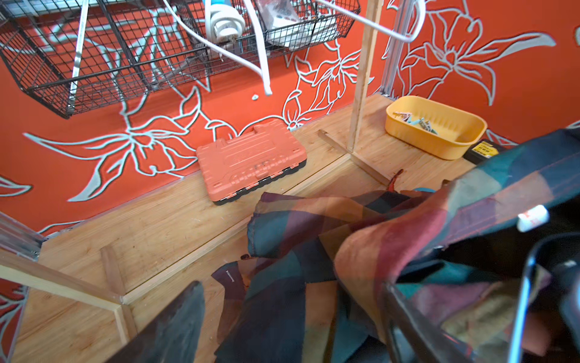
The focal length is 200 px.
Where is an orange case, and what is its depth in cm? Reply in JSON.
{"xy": [242, 163], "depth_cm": 52.5}
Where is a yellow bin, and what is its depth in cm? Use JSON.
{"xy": [460, 127], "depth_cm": 62.1}
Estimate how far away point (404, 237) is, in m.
0.124
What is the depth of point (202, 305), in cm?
9.6
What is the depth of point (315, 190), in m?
0.526
